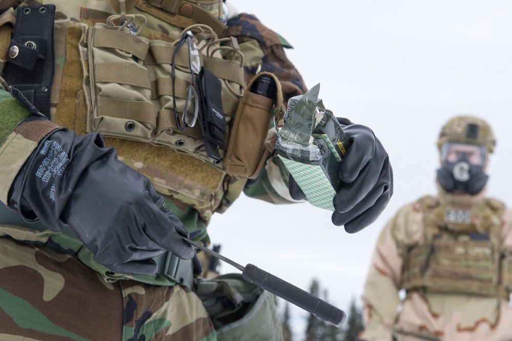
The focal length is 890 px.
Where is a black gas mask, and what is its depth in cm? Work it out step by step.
Location: (462, 169)
Edge pixels: (441, 151), (482, 188)
Apparent span = √((482 - 441)² + (188 - 151)²) = 55 px
Actual span ≈ 22.0 cm
Depth = focal length × actual span / apparent span = 890 × 22.0 / 55 = 356.0 cm
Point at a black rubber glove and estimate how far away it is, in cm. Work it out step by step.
Location: (98, 203)
Edge pixels: (29, 158), (186, 258)
Apparent span = √((186 - 29)² + (258 - 158)²) = 186 px
Actual span ≈ 24.2 cm
Depth = focal length × actual span / apparent span = 890 × 24.2 / 186 = 115.8 cm
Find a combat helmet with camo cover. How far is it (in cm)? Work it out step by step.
Location: (467, 132)
Edge pixels: (441, 129), (493, 135)
Apparent span = √((493 - 441)² + (135 - 129)²) = 52 px
Actual span ≈ 21.6 cm
Depth = focal length × actual span / apparent span = 890 × 21.6 / 52 = 369.7 cm
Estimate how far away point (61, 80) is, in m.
1.356
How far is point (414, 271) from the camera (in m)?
3.478
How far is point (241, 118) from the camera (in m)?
1.485
